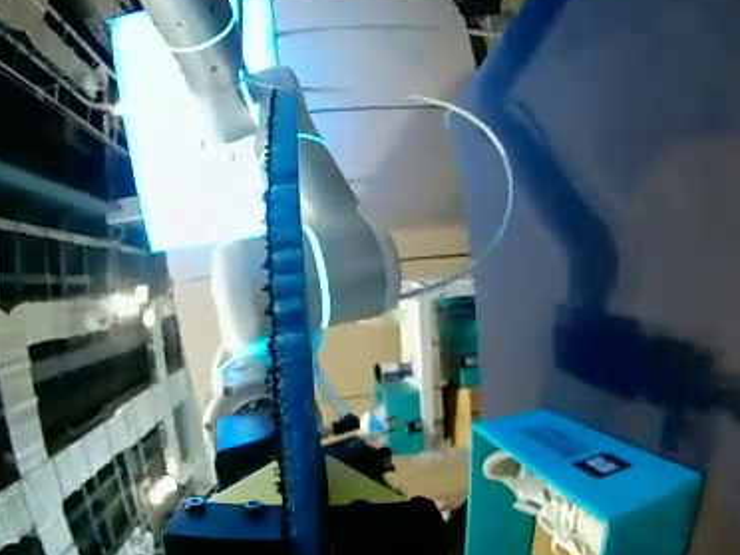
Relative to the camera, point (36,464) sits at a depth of 3241 millimetres.
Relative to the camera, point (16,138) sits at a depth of 3349 millimetres.
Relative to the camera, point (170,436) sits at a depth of 6036 millimetres.
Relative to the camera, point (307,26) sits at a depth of 1989 millimetres.
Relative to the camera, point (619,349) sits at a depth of 457 millimetres.
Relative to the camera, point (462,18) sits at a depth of 2084 millimetres.
